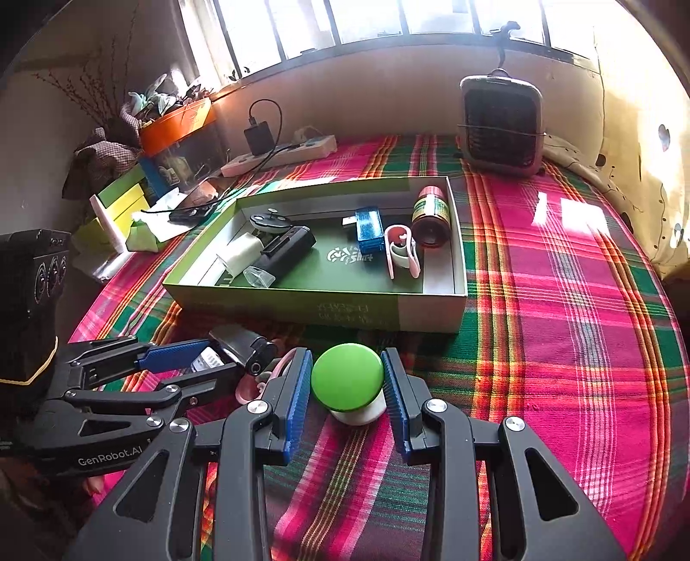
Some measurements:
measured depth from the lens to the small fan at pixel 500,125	24.0 centimeters
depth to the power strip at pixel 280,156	45.8 centimeters
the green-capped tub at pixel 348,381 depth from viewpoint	11.2 centimeters
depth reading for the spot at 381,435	12.2 centimeters
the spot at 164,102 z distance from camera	42.7 centimeters
